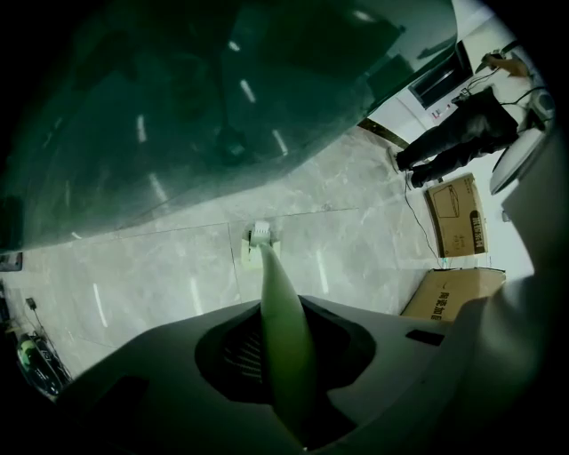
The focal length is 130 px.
What distance separates the spot at (210, 223) from the camera, in cm? -> 36.8
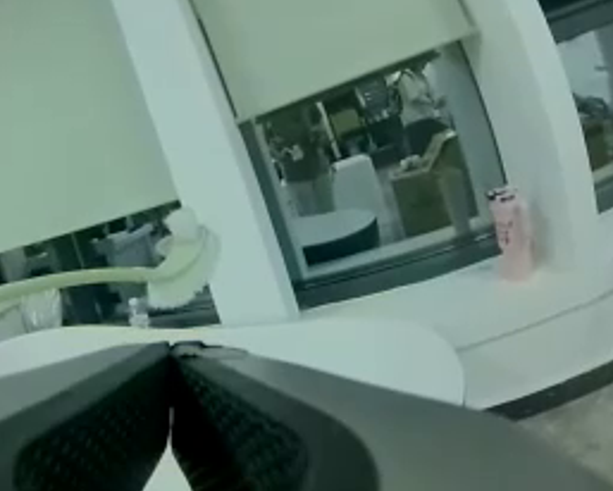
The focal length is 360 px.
What distance separates the spot at (332, 91) from the camera, in cm? -> 112.6
